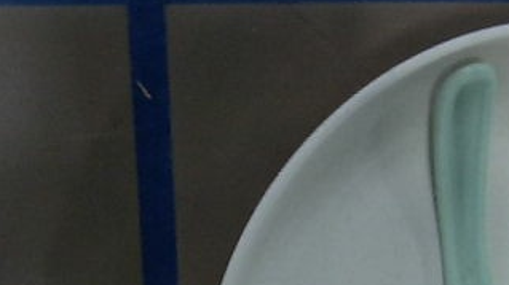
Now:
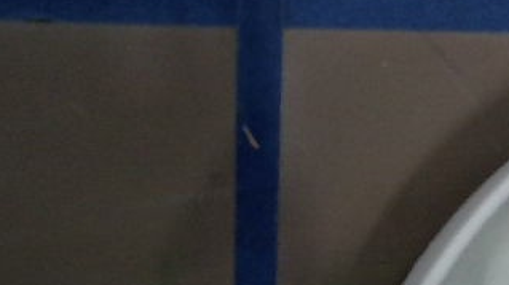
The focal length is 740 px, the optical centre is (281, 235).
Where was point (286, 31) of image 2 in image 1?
[168, 7]
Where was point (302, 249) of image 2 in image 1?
[193, 179]
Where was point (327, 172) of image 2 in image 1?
[211, 118]
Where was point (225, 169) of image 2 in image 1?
[124, 115]
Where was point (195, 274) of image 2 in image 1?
[104, 197]
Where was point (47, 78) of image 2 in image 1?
out of view
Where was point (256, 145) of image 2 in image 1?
[149, 97]
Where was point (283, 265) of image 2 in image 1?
[177, 192]
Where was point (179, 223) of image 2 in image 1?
[88, 156]
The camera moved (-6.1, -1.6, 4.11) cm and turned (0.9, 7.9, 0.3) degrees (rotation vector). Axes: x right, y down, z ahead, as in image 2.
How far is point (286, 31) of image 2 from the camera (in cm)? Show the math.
In image 1: (168, 7)
Lens distortion: small
With the camera's turn undone = (168, 7) rotated by (-0.9, -7.9, -0.3) degrees = (60, 14)
Disparity in x = 60 - 286 = -226 px
Pixels from centre = 60 - 281 = -221 px
Depth = (focal length * move right - pixels from centre * move ahead) / disparity = (740 * (-6.1) - (-221) * 4.11) / (-226) = (-4514 - (-908.31)) / (-226) = -3605.69 / (-226) = 16.0 cm
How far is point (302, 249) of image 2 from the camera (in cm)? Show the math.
In image 1: (193, 179)
Lens distortion: small
With the camera's turn undone = (193, 179) rotated by (-0.9, -7.9, -0.3) degrees = (87, 190)
Disparity in x = 87 - 302 = -215 px
Pixels from centre = 87 - 281 = -194 px
Depth = (focal length * move right - pixels from centre * move ahead) / disparity = (740 * (-6.1) - (-194) * 4.11) / (-215) = (-4514 - (-797.34)) / (-215) = -3716.66 / (-215) = 17.3 cm
